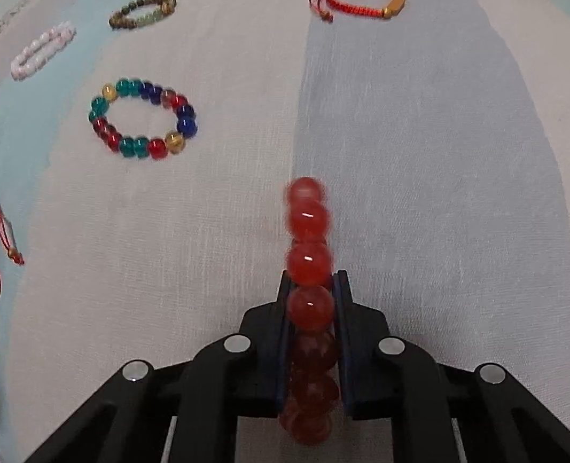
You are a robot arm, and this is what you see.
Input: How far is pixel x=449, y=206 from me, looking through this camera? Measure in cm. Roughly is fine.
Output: about 13 cm
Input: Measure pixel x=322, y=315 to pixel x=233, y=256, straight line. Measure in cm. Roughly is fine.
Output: about 5 cm
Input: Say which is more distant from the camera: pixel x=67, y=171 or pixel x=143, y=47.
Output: pixel x=143, y=47
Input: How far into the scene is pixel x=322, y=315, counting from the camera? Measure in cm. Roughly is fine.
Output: about 9 cm
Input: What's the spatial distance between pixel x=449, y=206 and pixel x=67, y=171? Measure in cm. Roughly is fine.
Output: about 20 cm
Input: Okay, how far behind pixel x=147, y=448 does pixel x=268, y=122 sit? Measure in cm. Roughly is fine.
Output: about 10 cm
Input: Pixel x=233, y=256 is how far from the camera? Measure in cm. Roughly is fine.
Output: about 13 cm
